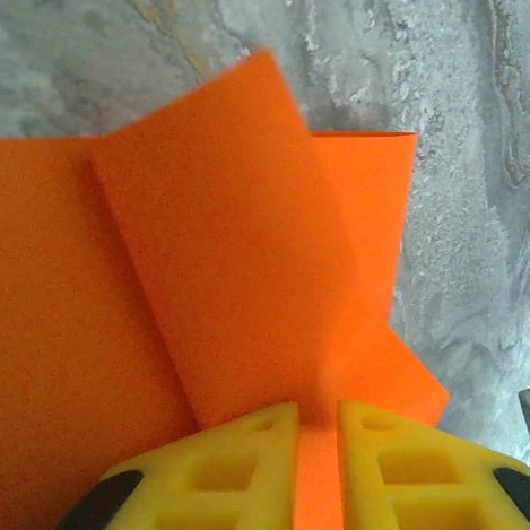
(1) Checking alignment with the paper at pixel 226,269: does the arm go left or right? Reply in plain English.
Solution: Relative to the end effector, the paper at pixel 226,269 falls on the left.
